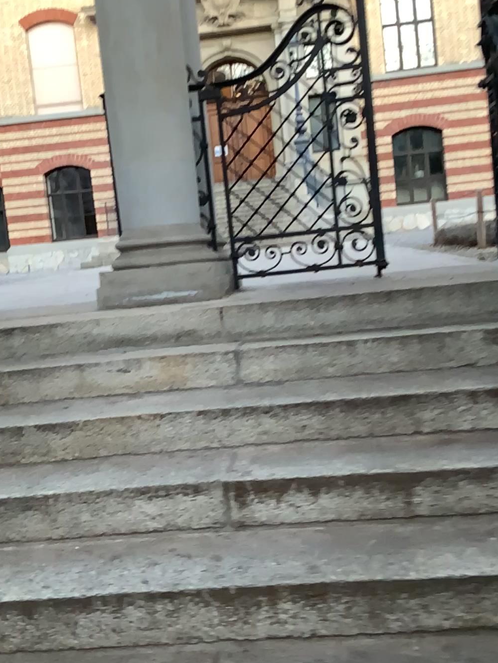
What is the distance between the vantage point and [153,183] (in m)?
3.60

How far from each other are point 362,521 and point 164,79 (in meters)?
2.32

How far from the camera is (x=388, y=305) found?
3029mm

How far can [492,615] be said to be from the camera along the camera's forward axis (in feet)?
5.89

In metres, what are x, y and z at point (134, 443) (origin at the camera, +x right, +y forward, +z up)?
(-0.35, 2.45, -0.35)

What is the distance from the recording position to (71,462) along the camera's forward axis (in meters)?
2.42

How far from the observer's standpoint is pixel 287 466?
2235 mm

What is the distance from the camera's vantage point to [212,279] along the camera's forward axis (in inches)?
142

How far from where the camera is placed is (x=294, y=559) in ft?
6.21

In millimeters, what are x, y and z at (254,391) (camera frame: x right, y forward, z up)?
(16, 2623, -198)

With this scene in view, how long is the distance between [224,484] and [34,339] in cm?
131

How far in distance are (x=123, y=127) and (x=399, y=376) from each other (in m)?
1.77

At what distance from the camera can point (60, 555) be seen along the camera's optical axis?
207 centimetres

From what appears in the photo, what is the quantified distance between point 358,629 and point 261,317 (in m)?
1.53

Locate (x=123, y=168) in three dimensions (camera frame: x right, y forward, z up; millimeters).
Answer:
(-572, 3570, 745)

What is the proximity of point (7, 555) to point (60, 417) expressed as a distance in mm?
585

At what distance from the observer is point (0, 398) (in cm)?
281
